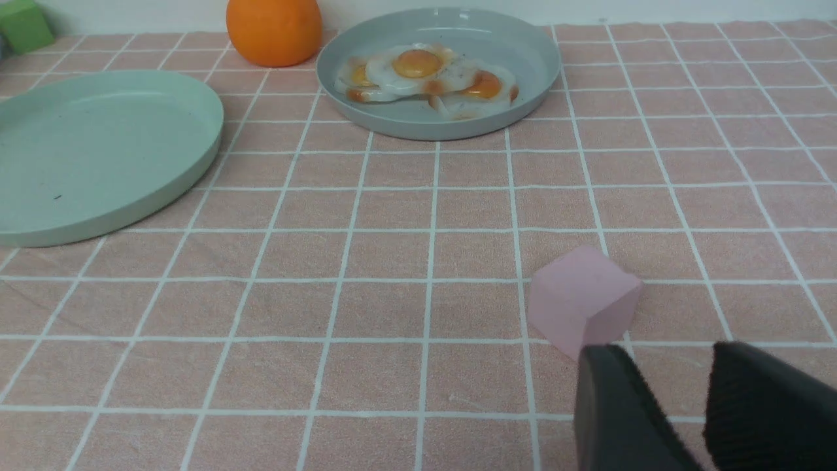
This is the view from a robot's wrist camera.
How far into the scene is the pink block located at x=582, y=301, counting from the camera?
About 0.257 m from the camera.
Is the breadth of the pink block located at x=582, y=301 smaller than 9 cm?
yes
